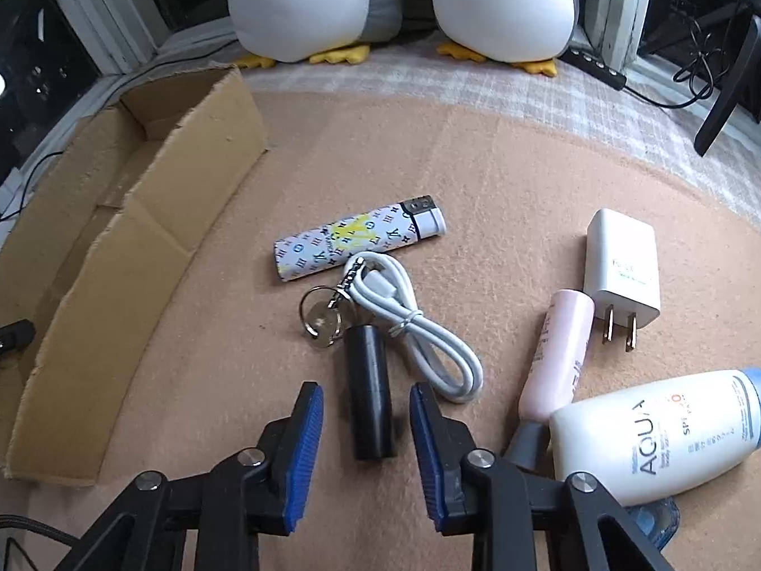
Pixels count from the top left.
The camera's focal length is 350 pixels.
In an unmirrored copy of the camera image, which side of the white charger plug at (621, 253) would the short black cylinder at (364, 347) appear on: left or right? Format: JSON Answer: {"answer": "left"}
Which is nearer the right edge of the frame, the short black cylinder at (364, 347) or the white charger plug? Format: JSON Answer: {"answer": "the white charger plug"}
